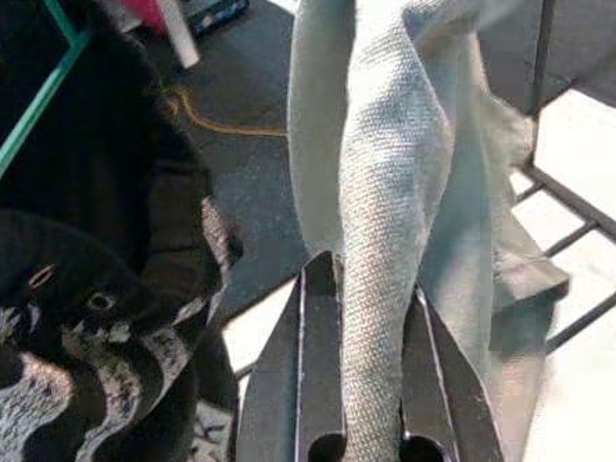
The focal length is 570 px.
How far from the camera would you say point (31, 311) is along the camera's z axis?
9.49 inches

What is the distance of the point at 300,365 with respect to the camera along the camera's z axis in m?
0.074

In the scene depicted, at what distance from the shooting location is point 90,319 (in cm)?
26.8

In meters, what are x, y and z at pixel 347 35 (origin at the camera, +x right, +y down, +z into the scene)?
(0.008, -0.038, 0.109)

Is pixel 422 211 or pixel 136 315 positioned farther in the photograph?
pixel 136 315

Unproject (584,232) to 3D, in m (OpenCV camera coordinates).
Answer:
(0.454, 0.001, 0.934)

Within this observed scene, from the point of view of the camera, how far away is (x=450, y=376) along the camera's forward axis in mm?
76

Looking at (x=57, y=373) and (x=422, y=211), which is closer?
(x=422, y=211)

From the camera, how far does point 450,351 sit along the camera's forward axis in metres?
0.080

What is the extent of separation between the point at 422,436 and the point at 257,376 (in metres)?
0.022

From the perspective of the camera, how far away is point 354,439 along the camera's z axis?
68 mm

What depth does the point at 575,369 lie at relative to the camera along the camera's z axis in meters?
0.840

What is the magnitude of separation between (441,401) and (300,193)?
0.238 ft

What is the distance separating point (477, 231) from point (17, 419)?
0.646ft

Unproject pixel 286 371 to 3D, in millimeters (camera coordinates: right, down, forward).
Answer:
(-3, 18, 75)

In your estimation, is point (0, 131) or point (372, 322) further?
point (0, 131)

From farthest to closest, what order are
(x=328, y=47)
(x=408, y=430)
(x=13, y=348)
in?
(x=13, y=348) → (x=328, y=47) → (x=408, y=430)

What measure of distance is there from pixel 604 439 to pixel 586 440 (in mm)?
24

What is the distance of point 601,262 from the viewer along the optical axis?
932 mm

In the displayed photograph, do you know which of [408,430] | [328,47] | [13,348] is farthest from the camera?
[13,348]

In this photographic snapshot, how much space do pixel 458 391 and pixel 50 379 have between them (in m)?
0.215

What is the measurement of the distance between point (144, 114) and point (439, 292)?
24.0 cm

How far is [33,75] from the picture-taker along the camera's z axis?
281mm
